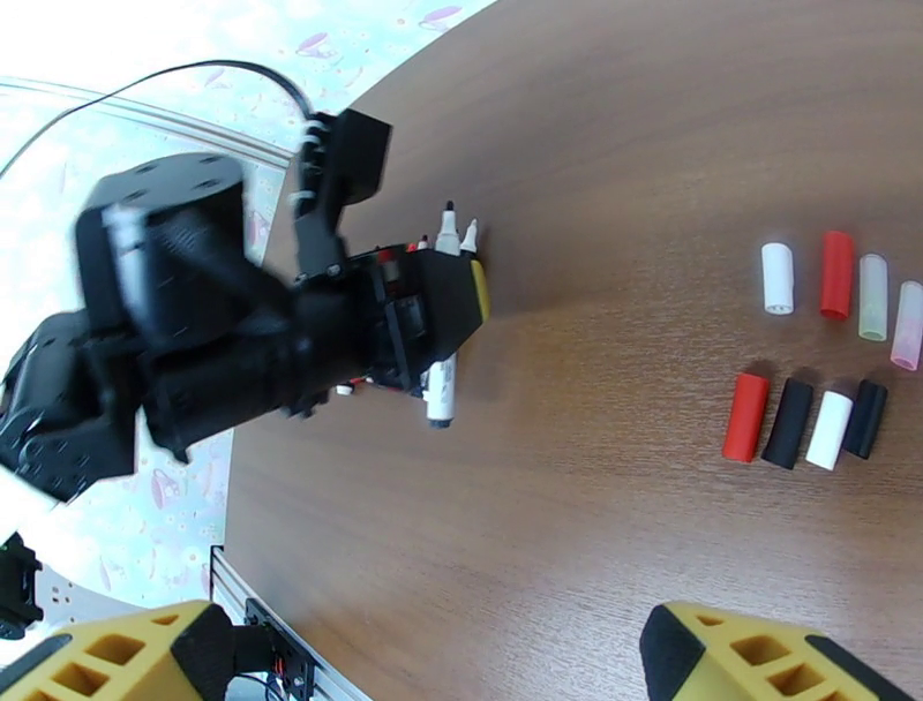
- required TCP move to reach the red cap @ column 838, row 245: right by 17.1 cm; up by 7.0 cm; forward by 10.7 cm
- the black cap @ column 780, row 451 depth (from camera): 16.9 cm
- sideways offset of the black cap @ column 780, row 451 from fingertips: right by 13.9 cm
